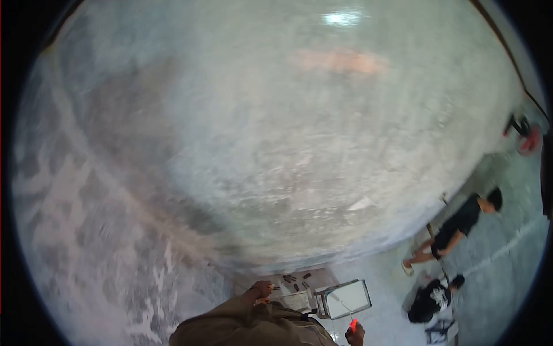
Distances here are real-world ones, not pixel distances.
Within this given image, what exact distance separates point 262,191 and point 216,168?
19.0 centimetres

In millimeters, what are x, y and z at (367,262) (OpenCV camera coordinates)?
(1143, 1210, 2013)

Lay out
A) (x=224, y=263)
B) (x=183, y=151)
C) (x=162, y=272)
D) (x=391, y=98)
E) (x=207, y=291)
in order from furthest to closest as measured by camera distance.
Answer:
(x=224, y=263), (x=207, y=291), (x=162, y=272), (x=183, y=151), (x=391, y=98)

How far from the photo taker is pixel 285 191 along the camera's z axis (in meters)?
0.66

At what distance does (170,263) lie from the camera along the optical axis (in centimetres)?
79.5

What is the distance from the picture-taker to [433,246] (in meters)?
1.47

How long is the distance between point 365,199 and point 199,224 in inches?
32.61

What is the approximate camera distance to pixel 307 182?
63.0 cm

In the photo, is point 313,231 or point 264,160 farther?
point 313,231

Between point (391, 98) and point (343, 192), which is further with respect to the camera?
point (343, 192)

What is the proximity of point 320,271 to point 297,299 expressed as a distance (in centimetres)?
84.3

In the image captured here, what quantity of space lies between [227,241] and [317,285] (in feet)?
4.86

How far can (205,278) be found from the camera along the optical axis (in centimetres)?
119.8

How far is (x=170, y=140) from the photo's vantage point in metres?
0.42

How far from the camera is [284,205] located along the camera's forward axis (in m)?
0.73

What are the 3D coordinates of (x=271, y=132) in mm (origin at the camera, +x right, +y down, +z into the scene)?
(-31, -108, 451)

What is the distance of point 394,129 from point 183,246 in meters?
1.33

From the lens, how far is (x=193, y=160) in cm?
49.1

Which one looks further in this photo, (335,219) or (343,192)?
(335,219)

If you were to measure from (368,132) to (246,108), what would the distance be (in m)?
0.36

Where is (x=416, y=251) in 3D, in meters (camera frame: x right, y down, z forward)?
(1.799, 1.051, 1.729)

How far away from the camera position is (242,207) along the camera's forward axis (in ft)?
2.31

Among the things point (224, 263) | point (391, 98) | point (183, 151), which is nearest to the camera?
point (391, 98)
